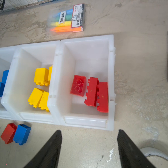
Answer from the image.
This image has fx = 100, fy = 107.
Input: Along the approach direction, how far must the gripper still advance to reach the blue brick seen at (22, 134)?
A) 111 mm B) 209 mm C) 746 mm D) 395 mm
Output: A) 111 mm
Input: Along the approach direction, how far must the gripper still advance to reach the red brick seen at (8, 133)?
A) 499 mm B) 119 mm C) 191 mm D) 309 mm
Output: B) 119 mm
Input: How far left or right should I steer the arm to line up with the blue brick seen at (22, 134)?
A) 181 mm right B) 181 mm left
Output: B) 181 mm left
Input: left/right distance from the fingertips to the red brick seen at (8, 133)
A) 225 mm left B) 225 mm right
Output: A) 225 mm left
